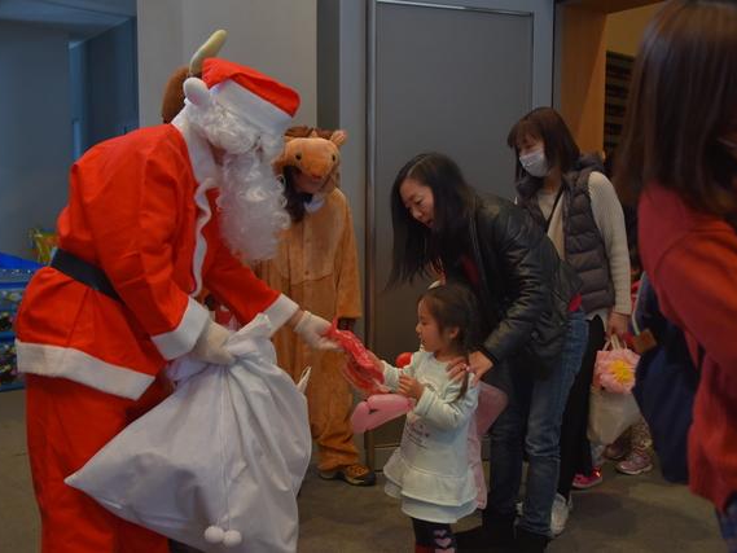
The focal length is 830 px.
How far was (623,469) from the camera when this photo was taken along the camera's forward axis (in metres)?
3.57

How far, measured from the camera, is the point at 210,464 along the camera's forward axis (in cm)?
177

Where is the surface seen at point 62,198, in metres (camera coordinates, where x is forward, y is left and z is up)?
(7.42, 2.73, 0.69)

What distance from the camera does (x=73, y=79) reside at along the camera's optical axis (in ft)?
27.3

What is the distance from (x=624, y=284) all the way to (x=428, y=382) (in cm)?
104

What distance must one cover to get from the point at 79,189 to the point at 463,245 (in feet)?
3.51

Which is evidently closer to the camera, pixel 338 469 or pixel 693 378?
pixel 693 378

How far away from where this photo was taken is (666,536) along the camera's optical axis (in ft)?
9.52

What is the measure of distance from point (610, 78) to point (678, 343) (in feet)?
14.0

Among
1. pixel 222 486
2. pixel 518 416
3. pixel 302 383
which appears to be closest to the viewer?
pixel 222 486

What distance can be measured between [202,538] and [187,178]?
0.80 meters

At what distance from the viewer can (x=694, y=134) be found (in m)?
1.03

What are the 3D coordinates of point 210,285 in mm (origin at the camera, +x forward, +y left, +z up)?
(2212, 421, -24)

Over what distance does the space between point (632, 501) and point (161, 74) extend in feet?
8.47

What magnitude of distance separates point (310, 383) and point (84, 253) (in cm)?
164

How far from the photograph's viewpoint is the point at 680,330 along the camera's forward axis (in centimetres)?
119

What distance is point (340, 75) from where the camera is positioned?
10.9 ft

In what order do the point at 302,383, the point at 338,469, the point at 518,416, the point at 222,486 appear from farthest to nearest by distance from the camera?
the point at 338,469 → the point at 518,416 → the point at 302,383 → the point at 222,486

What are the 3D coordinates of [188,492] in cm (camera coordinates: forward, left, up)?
(177, 38, -46)

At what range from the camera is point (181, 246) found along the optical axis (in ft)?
6.06

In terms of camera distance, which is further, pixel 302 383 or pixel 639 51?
pixel 302 383

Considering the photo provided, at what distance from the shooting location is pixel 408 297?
139 inches

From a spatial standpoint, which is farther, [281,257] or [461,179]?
[281,257]
